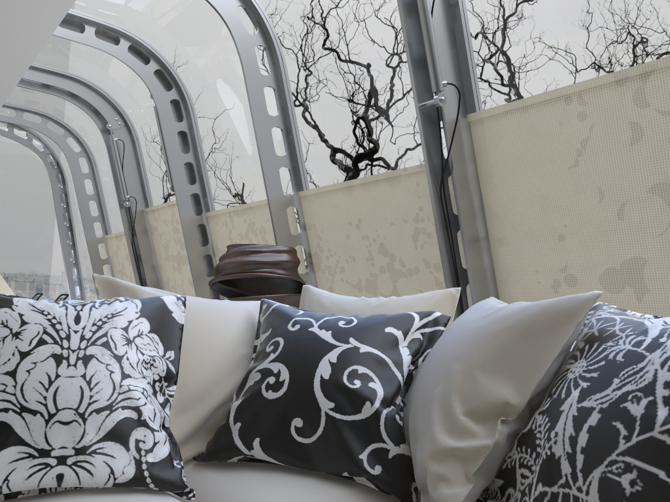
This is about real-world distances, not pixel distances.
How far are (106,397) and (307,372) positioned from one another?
0.47 metres

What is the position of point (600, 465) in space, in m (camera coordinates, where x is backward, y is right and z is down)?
(-0.94, 0.43, 0.35)

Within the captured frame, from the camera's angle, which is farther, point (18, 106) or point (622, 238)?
point (18, 106)

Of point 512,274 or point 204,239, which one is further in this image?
point 204,239

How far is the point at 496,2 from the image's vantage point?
2.85 meters

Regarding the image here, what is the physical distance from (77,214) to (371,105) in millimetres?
6763

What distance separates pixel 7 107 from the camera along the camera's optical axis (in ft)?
23.9

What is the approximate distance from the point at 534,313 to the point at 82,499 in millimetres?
1001

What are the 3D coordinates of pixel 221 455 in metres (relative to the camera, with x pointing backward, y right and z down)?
(-1.44, -0.28, 0.51)

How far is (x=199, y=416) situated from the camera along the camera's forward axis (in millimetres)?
1520

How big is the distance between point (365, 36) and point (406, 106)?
0.54 meters

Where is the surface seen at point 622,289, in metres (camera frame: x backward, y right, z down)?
(-2.58, 1.28, 0.17)

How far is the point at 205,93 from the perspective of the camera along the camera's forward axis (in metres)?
5.19

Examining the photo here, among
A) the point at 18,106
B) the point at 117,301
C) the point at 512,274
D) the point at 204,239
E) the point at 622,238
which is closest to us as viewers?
the point at 117,301

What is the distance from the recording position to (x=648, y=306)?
2.51m

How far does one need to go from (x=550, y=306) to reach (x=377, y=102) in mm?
2589

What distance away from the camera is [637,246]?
2495 millimetres

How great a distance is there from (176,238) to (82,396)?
506 centimetres

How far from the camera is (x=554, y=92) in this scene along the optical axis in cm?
263

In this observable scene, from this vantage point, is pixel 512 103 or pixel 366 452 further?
pixel 512 103

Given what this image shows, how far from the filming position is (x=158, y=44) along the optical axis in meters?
5.16

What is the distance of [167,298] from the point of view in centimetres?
159

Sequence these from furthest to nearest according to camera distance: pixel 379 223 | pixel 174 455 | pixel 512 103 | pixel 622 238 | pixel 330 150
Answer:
pixel 330 150 → pixel 379 223 → pixel 512 103 → pixel 622 238 → pixel 174 455
